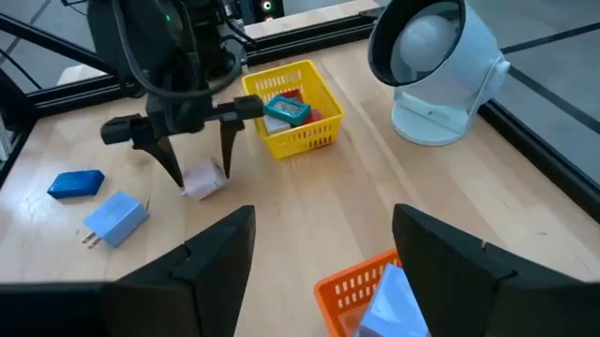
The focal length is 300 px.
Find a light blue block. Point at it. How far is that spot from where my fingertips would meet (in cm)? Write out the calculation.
Where the fingertips would meet: pixel (328, 218), depth ≈ 10.9 cm
Light blue block: pixel (122, 213), depth ≈ 35.8 cm
Forward = object depth − fingertip depth = 35.8 − 10.9 = 24.9 cm
Right of the fingertips ≈ -21.9 cm
Down from the fingertips ≈ 3.8 cm
Straight-line distance = √(forward² + right² + down²) = √(24.9² + (-21.9)² + 3.8²) = 33.4 cm
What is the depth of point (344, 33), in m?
0.61
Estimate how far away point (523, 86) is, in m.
1.72
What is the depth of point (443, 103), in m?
0.36
